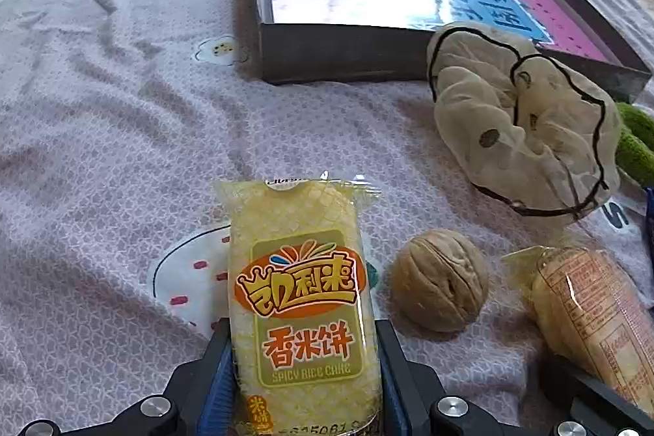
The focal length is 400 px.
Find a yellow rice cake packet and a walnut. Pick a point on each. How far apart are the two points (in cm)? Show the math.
Yellow rice cake packet: pixel (301, 301), depth ~ 10.6 cm
Walnut: pixel (438, 280), depth ~ 12.0 cm
Difference in the image plane ~ 4.2 cm
Depth difference = 12.0 - 10.6 = 1.4 cm
Straight-line distance = sqrt(difference in the image plane**2 + depth difference**2) = sqrt(4.2**2 + 1.4**2) = 4.4 cm
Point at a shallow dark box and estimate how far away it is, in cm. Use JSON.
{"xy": [315, 47], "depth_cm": 19.2}
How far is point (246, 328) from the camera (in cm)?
10.5
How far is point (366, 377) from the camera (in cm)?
9.5
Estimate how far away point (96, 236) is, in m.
0.134
